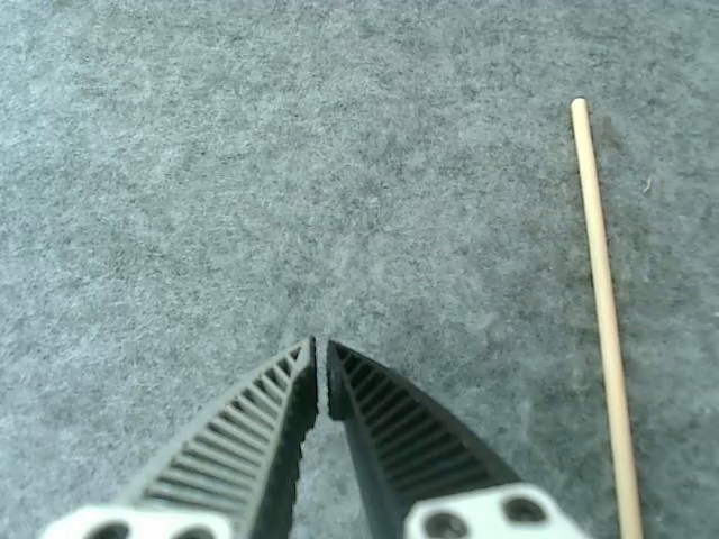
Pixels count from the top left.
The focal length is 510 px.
The point at column 712, row 463: more than 90 millimetres from the lens or not? Reply YES or NO.
=> YES
Work out how far the point at column 383, row 375 is from the camera's viewpoint. Don't use digits.
=> one hundred nineteen millimetres
Work out whether the point at column 119, row 34 or the point at column 55, row 285 is the more distant one.
=> the point at column 119, row 34
